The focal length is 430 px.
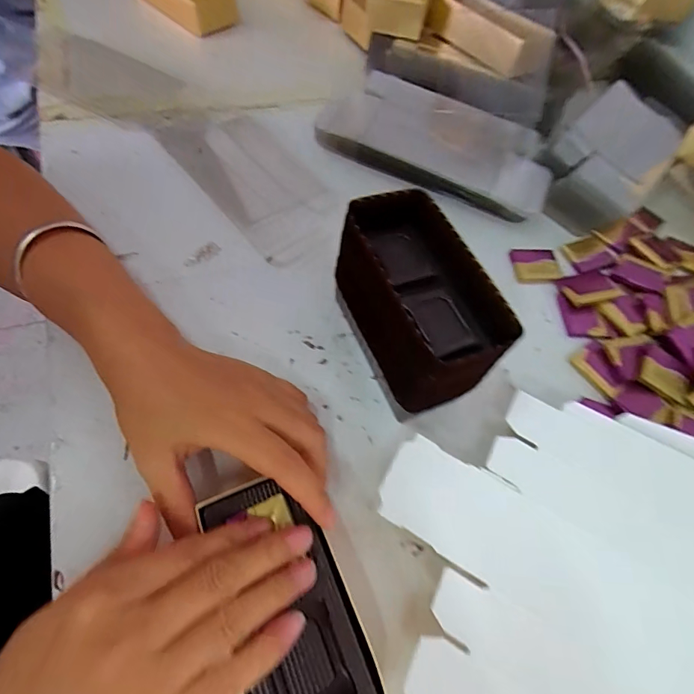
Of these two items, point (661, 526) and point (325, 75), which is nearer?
point (661, 526)

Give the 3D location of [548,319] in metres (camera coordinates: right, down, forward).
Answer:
(0.159, -0.022, 0.338)

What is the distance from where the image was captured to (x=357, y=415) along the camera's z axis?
0.278 meters

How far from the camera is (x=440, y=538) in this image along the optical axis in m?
0.225

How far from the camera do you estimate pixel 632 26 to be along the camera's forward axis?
420 millimetres

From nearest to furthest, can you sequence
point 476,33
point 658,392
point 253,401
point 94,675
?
1. point 94,675
2. point 253,401
3. point 658,392
4. point 476,33

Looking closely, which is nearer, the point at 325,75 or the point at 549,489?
the point at 549,489

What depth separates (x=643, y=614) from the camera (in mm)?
217

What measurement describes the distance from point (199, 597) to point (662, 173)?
0.473m

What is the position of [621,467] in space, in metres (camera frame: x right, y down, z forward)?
(0.162, 0.071, 0.253)

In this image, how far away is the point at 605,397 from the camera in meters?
0.306

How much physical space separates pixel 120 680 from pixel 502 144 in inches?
17.18

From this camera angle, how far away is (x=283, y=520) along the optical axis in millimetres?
218

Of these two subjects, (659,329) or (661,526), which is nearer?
(661,526)

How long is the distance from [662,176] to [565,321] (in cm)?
17.4

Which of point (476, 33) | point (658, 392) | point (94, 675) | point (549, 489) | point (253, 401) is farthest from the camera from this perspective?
point (476, 33)

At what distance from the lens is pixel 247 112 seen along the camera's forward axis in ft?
1.345

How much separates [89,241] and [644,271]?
1.359ft

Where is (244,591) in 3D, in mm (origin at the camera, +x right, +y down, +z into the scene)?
(-43, 103, 180)

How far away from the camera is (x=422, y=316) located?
242 millimetres

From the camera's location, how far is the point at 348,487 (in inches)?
10.10

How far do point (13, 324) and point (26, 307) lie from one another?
2.02 inches

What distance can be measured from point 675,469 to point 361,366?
0.646ft
